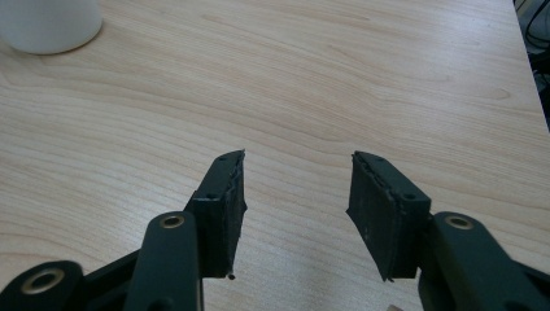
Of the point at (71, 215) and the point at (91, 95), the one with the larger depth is the point at (91, 95).
